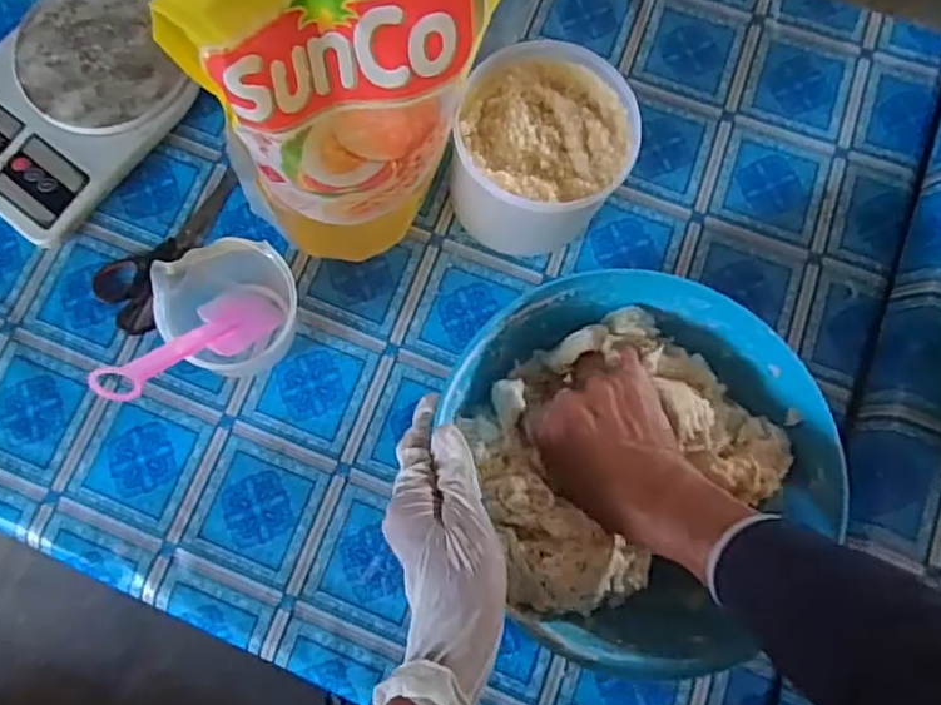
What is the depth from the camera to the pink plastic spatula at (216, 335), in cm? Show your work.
Edges: (94, 393), (280, 300)
True size across the line of sight ≈ 14.2 cm
Size in pixels = √((280 - 94)² + (393 - 300)²) = 208 px
Focal length ≈ 750 px
Distance from the camera = focal length × true size / size in pixels = 750 × 14.2 / 208 = 51.2 cm
